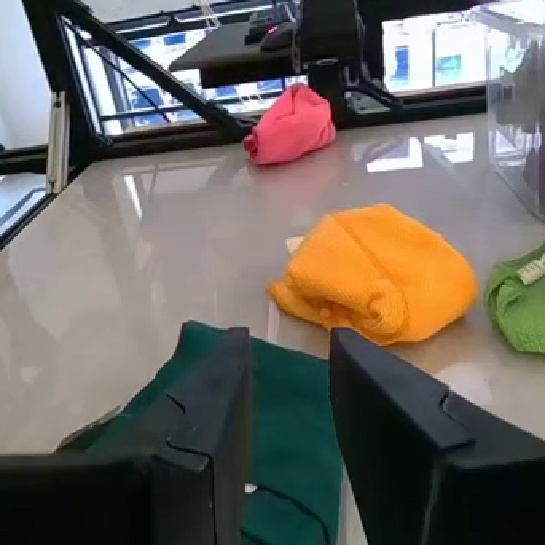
- left-right and up-down from the tool axis to the dark green towel at (292, 510): right by 1.2 cm, then down by 12.8 cm
- the cloth at (376, 279) lateral position vs fingertips: right by 7.1 cm
- TCP advance needed to reach the cloth at (376, 279): 19.2 cm
